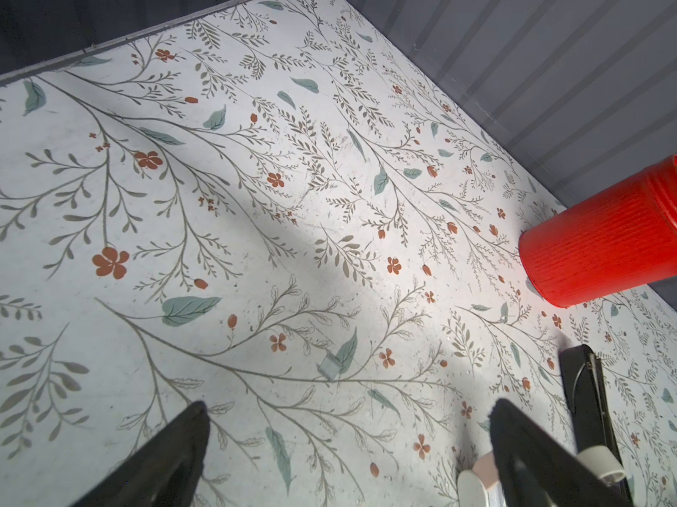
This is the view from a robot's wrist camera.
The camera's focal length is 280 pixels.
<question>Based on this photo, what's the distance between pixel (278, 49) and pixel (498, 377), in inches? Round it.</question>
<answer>About 15 in apart.</answer>
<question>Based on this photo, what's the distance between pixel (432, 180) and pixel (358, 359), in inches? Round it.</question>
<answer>About 9 in apart.</answer>
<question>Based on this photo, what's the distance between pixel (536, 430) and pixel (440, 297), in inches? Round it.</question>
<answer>About 8 in apart.</answer>
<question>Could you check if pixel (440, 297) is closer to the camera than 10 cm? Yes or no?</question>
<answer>no</answer>
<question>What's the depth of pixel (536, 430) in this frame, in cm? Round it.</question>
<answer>Pixel (536, 430) sits about 8 cm away.</answer>
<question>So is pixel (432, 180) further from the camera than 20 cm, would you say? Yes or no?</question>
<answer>yes</answer>
